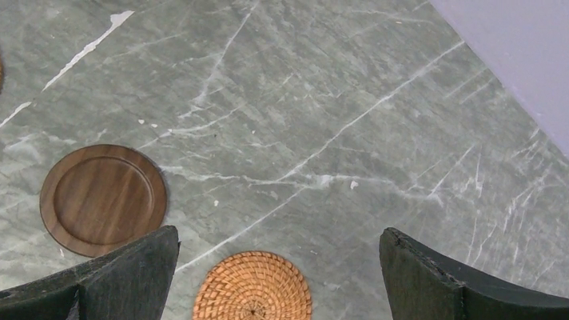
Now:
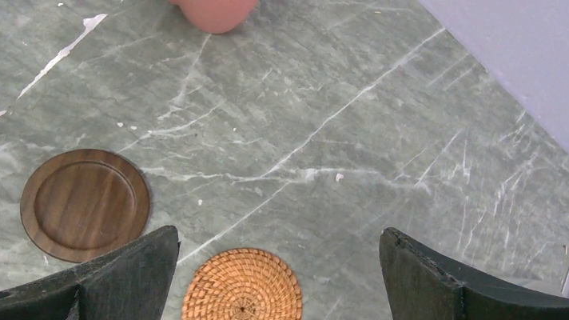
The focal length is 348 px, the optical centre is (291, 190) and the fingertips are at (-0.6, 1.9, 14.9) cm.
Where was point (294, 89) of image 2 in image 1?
[314, 94]
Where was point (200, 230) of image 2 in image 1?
[214, 231]
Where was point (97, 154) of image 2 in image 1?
[118, 150]
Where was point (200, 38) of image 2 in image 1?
[224, 39]
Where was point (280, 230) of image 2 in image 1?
[294, 235]
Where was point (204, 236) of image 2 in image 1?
[218, 237]
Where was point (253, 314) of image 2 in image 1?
[263, 318]
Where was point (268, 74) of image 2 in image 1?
[288, 78]
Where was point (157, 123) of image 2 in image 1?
[178, 122]
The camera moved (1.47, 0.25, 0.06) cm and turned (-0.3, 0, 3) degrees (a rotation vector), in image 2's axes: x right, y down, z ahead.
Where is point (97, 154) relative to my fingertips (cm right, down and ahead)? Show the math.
In image 1: (118, 150)
Lens distortion: small
With the camera's turn undone = (118, 150) rotated by (0.3, 0, -3) degrees = (116, 157)
Shift in x = 116 - 97 = 19 px
Pixels from centre = 116 - 291 = -175 px
Depth = (focal length * move right - pixels from centre * move ahead) / shift = (348 * 1.47 - (-175) * 0.06) / 19 = (511.56 - (-10.5)) / 19 = 522.06 / 19 = 27.5 cm
Right of the camera ≈ -15.5 cm
Down from the camera ≈ -2.8 cm
From the fingertips = (right, down, depth) - fingertips = (-15.5, -2.8, 27.5) - (-0.6, 1.9, 14.9) = (-14.9, -4.7, 12.6) cm
Between the fingers? no
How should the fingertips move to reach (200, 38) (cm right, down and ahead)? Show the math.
In image 1: (224, 39)
Lens distortion: small
With the camera's turn undone = (224, 39) rotated by (0.3, 0, -3) degrees = (216, 41)
Shift in x = 216 - 200 = 16 px
Pixels from centre = 216 - 291 = -75 px
Depth = (focal length * move right - pixels from centre * move ahead) / shift = (348 * 1.47 - (-75) * 0.06) / 16 = (511.56 - (-4.5)) / 16 = 516.06 / 16 = 32.3 cm
Right of the camera ≈ -8.5 cm
Down from the camera ≈ -14.2 cm
From the fingertips = (right, down, depth) - fingertips = (-8.5, -14.2, 32.3) - (-0.6, 1.9, 14.9) = (-7.9, -16.1, 17.4) cm
Between the fingers? no
